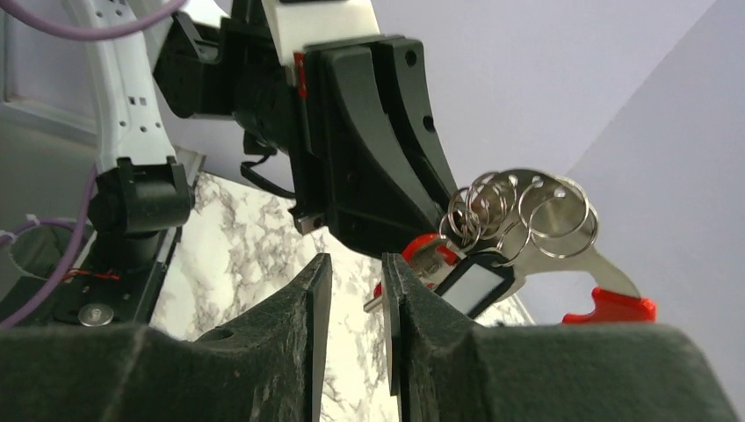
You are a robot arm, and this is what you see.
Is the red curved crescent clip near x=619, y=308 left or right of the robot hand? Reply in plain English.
With respect to the fingers, the red curved crescent clip near x=619, y=308 is located on the right.

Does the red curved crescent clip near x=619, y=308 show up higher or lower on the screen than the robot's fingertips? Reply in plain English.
The red curved crescent clip near x=619, y=308 is lower in the picture.

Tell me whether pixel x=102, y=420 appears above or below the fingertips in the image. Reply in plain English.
Pixel x=102, y=420 appears below the fingertips in the image.

